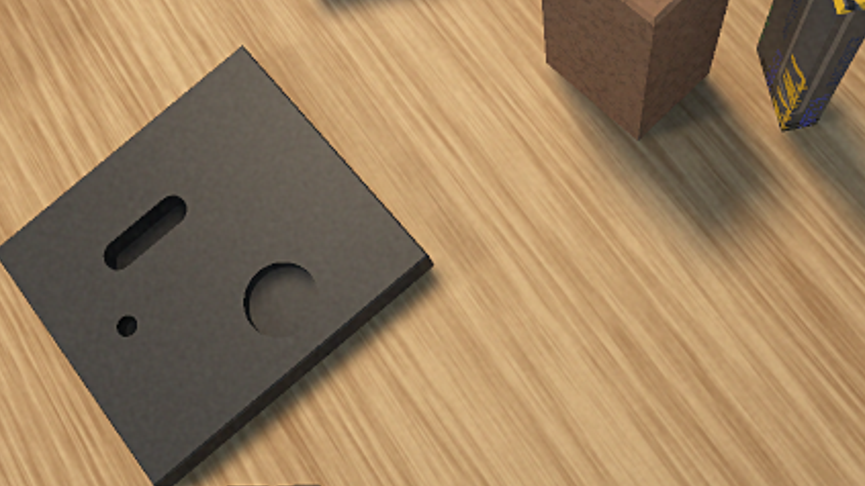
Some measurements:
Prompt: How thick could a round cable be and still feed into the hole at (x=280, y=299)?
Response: 1.6 centimetres.

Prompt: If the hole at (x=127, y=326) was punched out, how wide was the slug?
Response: 0.5 centimetres.

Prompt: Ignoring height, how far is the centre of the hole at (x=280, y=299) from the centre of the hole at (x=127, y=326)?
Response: 3.4 centimetres.

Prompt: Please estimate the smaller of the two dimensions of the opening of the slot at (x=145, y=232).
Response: 0.7 centimetres.

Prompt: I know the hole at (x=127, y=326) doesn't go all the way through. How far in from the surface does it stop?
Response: 0.5 centimetres.

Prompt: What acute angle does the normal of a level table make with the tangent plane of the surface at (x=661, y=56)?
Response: 0 degrees.

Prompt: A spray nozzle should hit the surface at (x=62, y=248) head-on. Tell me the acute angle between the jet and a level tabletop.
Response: 90 degrees.

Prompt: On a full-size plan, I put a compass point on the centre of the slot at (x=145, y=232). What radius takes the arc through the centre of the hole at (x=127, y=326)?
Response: 2.1 centimetres.

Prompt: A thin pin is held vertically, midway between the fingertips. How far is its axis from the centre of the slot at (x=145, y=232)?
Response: 8.2 centimetres.

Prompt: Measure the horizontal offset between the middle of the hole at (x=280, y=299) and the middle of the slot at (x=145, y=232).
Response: 3.5 centimetres.

